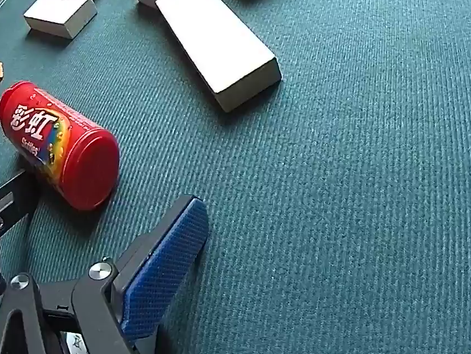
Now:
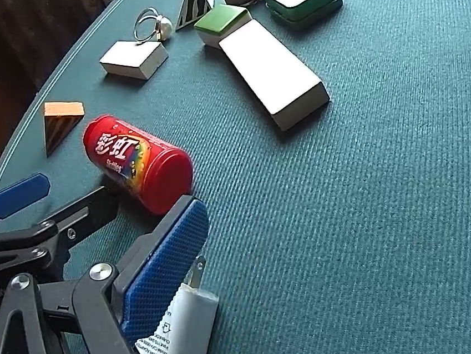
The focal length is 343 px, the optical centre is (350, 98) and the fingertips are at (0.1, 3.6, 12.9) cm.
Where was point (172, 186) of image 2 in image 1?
[97, 176]
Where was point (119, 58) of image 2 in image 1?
[44, 13]
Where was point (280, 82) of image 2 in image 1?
[227, 54]
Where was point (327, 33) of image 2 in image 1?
[278, 1]
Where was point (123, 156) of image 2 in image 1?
[40, 136]
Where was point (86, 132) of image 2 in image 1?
[2, 102]
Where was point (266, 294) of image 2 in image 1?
[214, 311]
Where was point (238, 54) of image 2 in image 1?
[176, 16]
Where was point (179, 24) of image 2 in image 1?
out of view
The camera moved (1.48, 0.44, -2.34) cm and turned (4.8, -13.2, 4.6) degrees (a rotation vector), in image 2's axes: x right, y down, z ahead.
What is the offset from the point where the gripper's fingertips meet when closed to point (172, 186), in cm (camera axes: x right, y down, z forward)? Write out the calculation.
Match in image 1: (97, 176)
Lens distortion: too large to triangulate
Estimated depth: about 14.5 cm
Right of the camera: about -8.5 cm
Down from the camera: about 4.2 cm
From the fingertips = (right, down, depth) - fingertips = (-8.5, 4.2, 14.5) - (0.1, 3.6, 12.9) = (-8.6, 0.6, 1.6) cm
Would closing now pinch that exact spot? no
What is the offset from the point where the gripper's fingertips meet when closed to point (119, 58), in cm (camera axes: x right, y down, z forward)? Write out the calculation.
Match in image 1: (44, 13)
Lens distortion: too large to triangulate
Estimated depth: about 25.5 cm
Right of the camera: about -20.7 cm
Down from the camera: about -3.5 cm
From the fingertips = (right, down, depth) - fingertips = (-20.7, -3.5, 25.5) - (0.1, 3.6, 12.9) = (-20.8, -7.1, 12.6) cm
Would closing now pinch that exact spot? no
